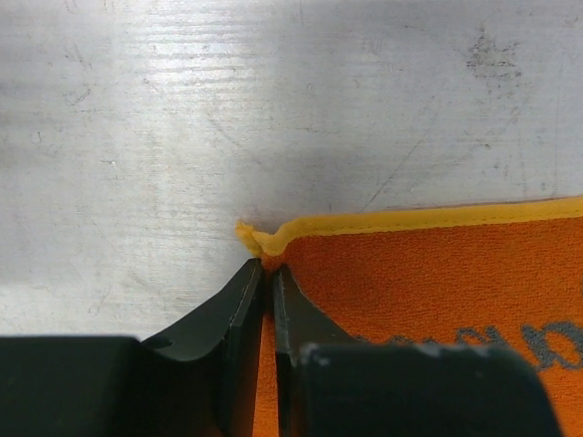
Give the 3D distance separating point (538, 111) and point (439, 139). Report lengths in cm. 3.3
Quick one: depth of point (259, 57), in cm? 12.6
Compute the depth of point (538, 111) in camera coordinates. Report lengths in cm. 13.2
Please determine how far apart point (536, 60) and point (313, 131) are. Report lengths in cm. 7.4
